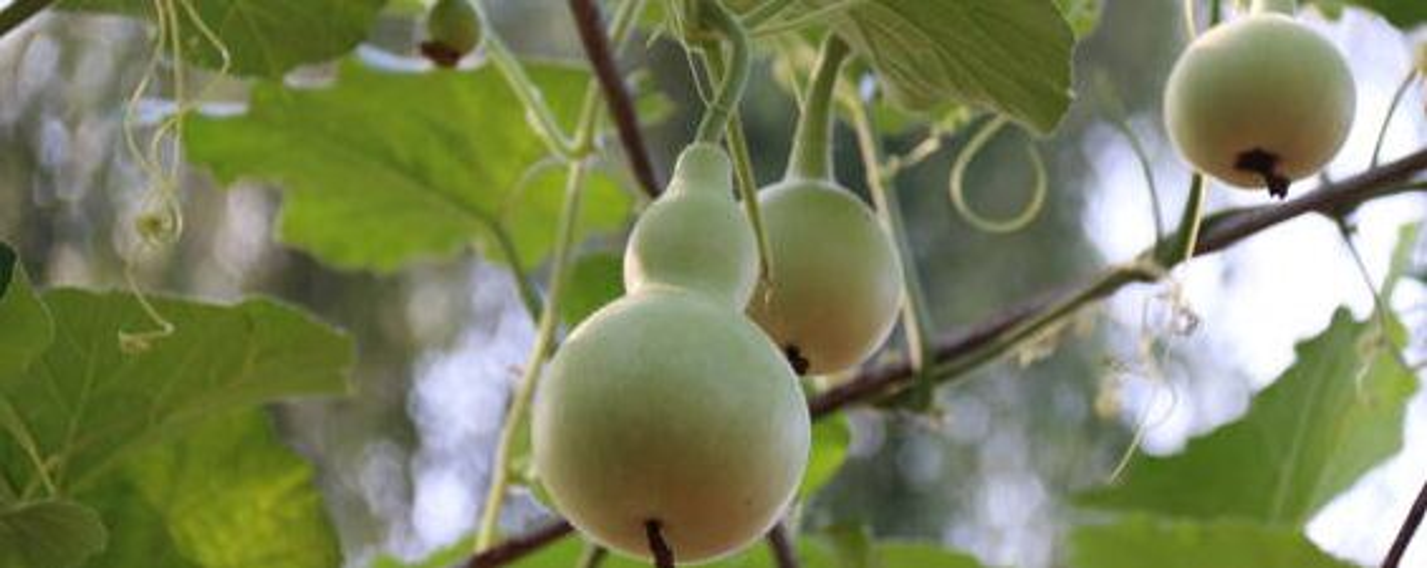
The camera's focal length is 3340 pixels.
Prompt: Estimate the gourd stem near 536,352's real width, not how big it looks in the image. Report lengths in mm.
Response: 5 millimeters

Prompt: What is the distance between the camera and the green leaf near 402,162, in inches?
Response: 48.3 inches

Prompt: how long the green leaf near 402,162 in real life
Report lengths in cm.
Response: 16.0 centimeters

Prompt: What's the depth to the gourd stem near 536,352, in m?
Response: 1.033 meters

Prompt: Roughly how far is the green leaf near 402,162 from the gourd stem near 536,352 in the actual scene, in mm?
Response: 212 millimeters

